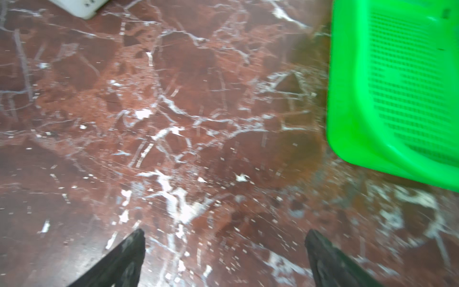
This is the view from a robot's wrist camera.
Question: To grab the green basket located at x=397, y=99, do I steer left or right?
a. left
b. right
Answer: b.

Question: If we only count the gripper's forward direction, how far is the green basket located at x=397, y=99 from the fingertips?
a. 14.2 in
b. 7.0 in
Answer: b.

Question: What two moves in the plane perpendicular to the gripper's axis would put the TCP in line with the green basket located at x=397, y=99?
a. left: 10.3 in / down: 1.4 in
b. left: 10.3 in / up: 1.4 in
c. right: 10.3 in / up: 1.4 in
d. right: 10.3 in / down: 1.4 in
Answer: c.

